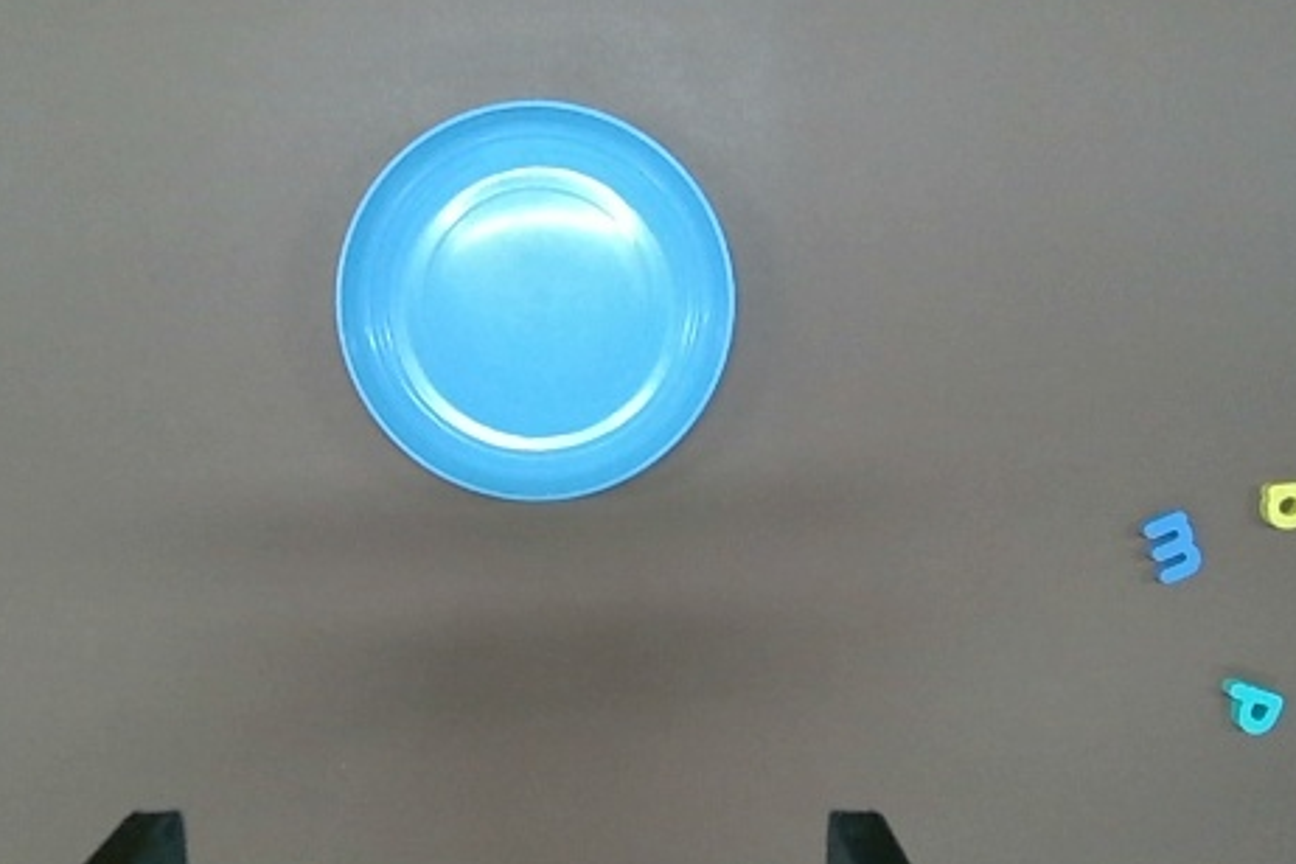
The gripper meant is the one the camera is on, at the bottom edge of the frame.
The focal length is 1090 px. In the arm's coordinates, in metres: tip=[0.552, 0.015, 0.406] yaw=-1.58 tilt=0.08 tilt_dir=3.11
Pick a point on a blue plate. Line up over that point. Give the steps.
Blue plate: pixel (534, 265)
Where the gripper would land: (560, 412)
Gap right in the image: about -0.012 m
Gap up in the image: about 0.076 m
Image right, in the arm's axes = (cos(yaw), sin(yaw)) = (cos(-1.58), sin(-1.58)) = (-0.009, -1.000)
Image up, in the arm's axes = (-sin(yaw), cos(yaw)) = (1.000, -0.009)
Move = gap right * image right + gap up * image up = -0.012 * (-0.009, -1.000) + 0.076 * (1.000, -0.009) = (0.076, 0.011) m
Target = tip + move = (0.552, 0.015) + (0.076, 0.011) = (0.628, 0.026) m
Length of the move = sqrt(0.076^2 + 0.011^2) = 0.077 m
Lined up to begin with (within 0.02 m)? 0.077 >= 0.02, so no
